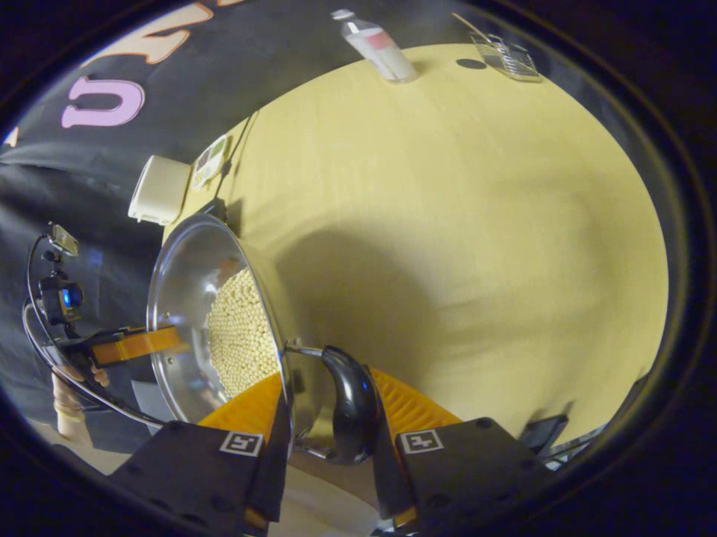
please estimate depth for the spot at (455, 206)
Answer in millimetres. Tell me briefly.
About 149 millimetres.
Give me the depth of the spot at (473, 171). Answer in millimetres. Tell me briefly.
It's about 143 millimetres away.
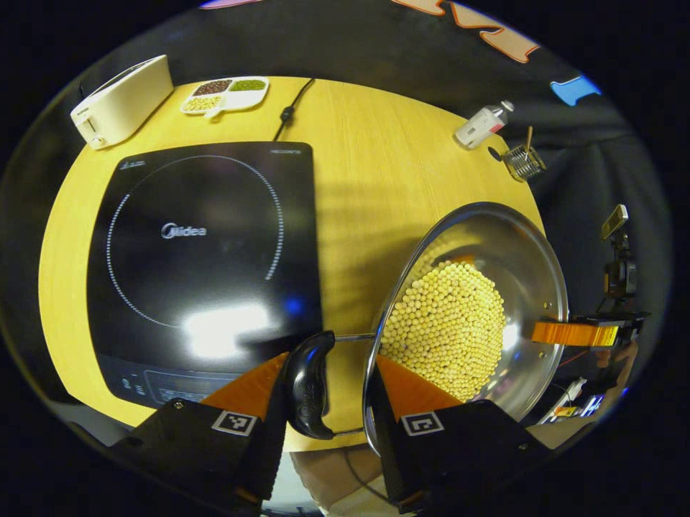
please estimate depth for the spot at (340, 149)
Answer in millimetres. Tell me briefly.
About 316 millimetres.
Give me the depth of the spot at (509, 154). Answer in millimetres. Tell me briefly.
It's about 427 millimetres away.
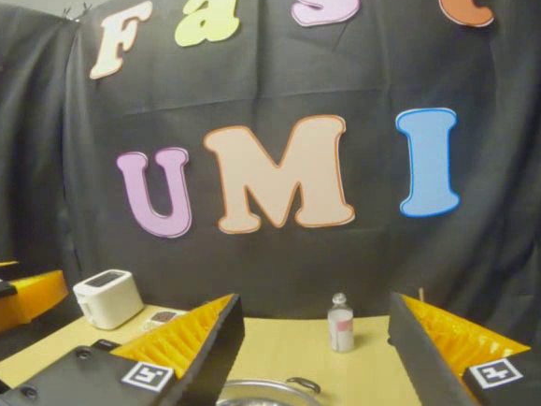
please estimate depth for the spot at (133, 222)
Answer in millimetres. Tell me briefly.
About 879 millimetres.
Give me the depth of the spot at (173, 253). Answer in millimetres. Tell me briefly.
It's about 879 millimetres away.
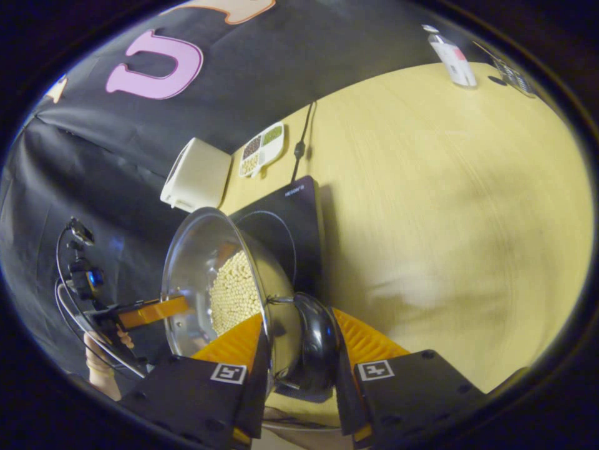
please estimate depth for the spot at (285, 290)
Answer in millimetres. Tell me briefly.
About 136 millimetres.
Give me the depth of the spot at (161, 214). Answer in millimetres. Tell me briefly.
It's about 656 millimetres away.
